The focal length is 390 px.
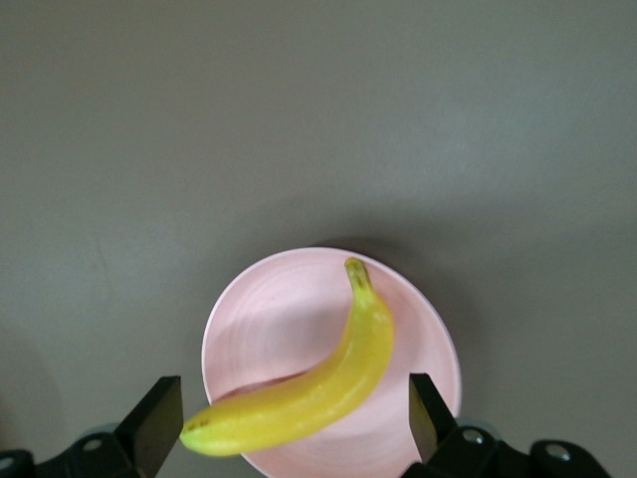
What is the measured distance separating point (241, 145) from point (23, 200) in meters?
0.236

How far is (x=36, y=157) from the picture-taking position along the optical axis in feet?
1.187

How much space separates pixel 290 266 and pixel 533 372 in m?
0.194

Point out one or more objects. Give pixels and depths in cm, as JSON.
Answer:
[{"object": "plate", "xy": [269, 319], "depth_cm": 31.2}]

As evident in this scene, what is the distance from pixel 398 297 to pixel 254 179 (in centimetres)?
14.6

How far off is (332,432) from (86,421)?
0.257m

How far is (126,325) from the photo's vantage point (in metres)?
0.357

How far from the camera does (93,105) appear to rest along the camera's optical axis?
341 millimetres

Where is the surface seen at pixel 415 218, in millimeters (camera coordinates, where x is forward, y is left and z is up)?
(284, -70, 16)

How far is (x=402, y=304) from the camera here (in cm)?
27.9

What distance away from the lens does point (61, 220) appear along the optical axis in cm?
36.3

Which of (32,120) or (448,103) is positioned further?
(32,120)

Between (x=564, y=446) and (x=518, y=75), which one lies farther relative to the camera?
(x=518, y=75)

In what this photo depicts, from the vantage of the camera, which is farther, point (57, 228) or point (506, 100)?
point (57, 228)

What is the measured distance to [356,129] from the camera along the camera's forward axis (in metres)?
0.287

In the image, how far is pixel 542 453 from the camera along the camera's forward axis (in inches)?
3.73

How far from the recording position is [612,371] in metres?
0.262

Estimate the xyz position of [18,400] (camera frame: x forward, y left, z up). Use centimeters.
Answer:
(40.1, 31.8, -16.8)
